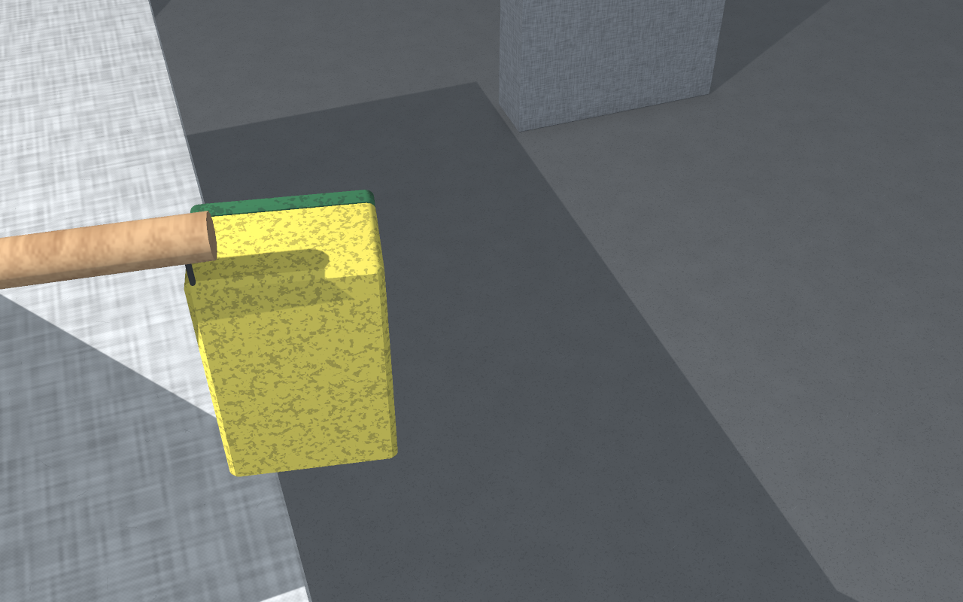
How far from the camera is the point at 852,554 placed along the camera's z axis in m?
1.519

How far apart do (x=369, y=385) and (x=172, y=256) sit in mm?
80

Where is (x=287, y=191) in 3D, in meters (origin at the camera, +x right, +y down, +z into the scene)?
(-0.425, -0.239, 2.203)

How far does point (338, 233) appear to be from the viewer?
30.0 cm

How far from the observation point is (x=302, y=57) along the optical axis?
264.3 centimetres

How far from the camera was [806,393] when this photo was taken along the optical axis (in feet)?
5.779

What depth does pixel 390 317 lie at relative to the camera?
1904mm

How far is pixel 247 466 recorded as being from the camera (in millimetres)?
336

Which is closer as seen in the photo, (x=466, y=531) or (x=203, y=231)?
(x=203, y=231)

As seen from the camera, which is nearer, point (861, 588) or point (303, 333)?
point (303, 333)

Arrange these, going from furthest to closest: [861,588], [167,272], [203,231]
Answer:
[861,588] → [167,272] → [203,231]

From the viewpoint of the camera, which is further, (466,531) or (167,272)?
(466,531)

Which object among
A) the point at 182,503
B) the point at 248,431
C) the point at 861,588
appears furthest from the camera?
the point at 861,588

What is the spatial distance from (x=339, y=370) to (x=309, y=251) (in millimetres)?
41

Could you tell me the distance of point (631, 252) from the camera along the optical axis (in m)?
2.049

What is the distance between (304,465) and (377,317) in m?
0.070

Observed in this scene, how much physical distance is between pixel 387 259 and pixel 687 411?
677 millimetres

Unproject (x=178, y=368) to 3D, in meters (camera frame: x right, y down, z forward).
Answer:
(-0.232, 0.052, 0.772)

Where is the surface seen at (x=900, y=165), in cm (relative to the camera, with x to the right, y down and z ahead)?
(94.9, -30.7, 228.1)

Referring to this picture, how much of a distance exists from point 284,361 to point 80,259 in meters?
0.069

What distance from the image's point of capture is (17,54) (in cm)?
113.5

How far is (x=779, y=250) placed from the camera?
205.4 cm

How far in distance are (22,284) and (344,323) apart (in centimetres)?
8.8
